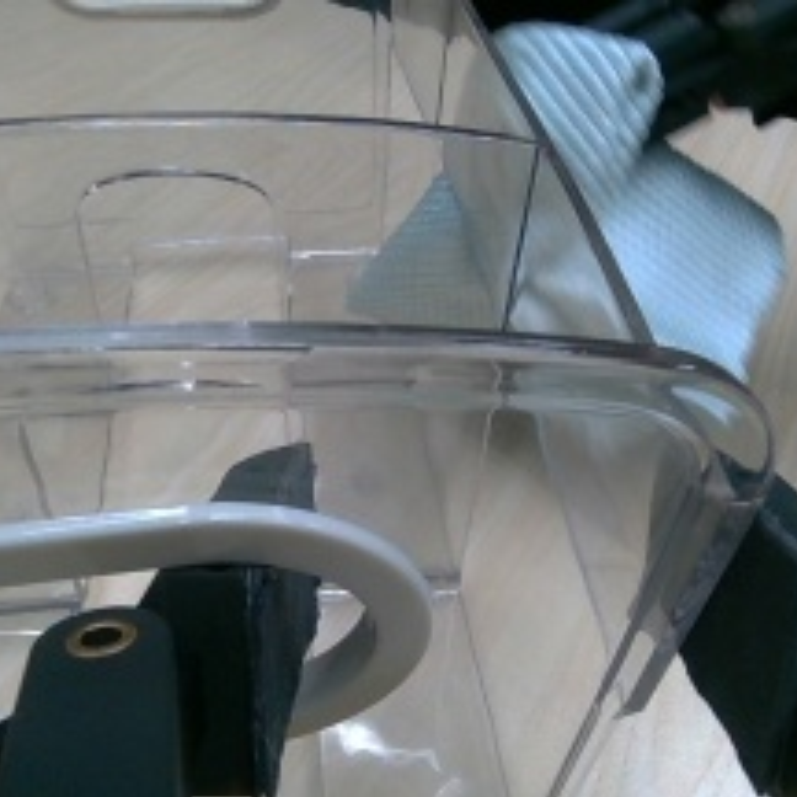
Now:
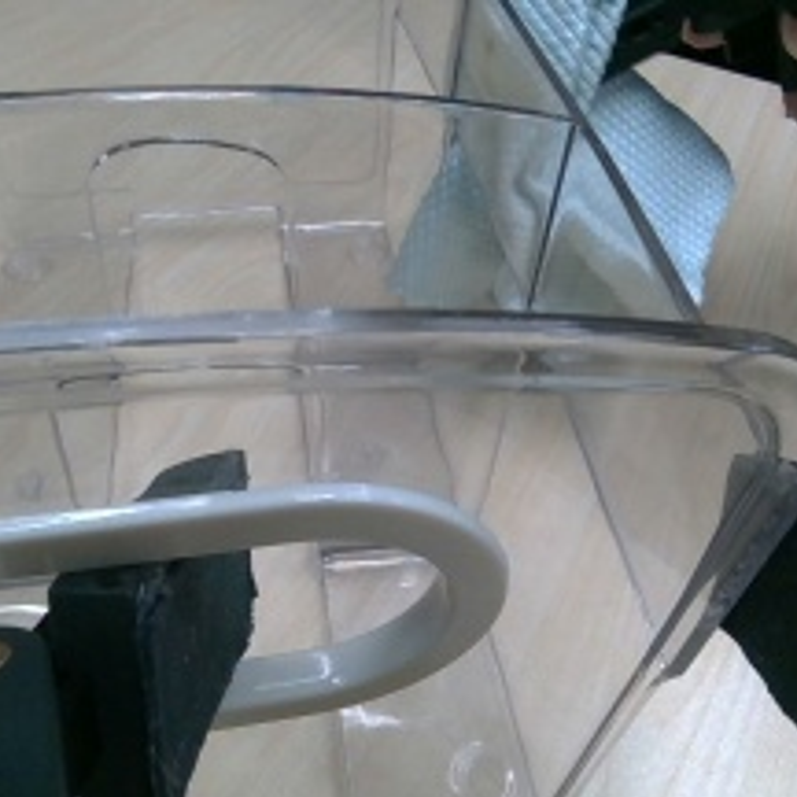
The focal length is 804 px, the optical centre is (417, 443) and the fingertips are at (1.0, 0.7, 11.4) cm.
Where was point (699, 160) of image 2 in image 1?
[744, 236]
